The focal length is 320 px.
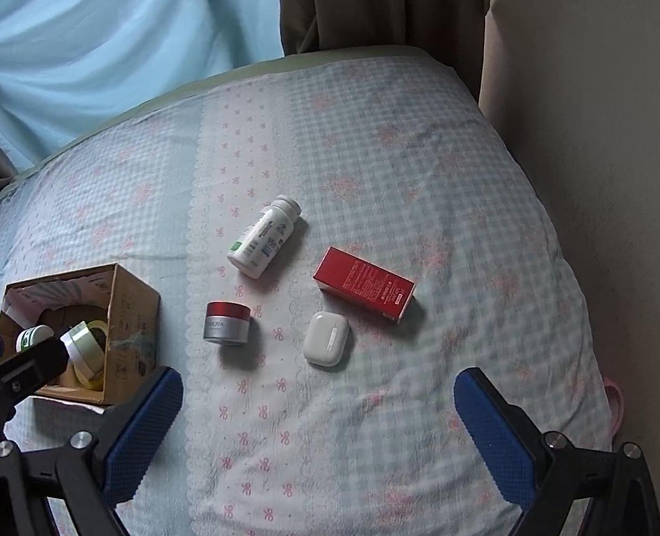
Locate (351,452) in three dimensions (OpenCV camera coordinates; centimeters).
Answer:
(2.3, 18.6, 28.7)

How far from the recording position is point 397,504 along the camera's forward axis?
9.85 inches

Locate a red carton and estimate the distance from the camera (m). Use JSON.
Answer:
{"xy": [364, 283], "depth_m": 0.329}

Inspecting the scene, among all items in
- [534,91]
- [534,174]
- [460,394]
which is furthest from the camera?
[534,174]

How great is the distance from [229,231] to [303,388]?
0.232m

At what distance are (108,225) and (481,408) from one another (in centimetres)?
59.4

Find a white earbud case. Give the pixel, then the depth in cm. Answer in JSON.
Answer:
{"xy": [326, 338], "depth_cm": 33.3}

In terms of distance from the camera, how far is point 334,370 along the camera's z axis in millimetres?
333

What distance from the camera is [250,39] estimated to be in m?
0.738

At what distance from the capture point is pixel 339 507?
0.256 m

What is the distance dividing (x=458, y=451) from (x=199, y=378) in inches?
11.94

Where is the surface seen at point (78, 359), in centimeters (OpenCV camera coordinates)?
(-30.0, 10.8, 28.6)

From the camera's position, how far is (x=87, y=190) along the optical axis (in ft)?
1.731

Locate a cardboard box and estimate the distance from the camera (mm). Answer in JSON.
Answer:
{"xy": [132, 308], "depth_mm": 332}

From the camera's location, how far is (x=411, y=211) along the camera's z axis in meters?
0.396

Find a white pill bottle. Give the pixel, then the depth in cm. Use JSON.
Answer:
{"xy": [266, 238], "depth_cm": 36.9}

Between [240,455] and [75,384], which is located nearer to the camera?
[240,455]

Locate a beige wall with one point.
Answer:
[631, 182]

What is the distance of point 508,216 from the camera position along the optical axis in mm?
379

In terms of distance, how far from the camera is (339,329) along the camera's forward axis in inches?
13.21

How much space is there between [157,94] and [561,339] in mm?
1163

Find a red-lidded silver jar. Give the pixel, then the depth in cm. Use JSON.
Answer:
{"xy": [227, 323], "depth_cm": 32.4}

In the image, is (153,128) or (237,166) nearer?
(237,166)
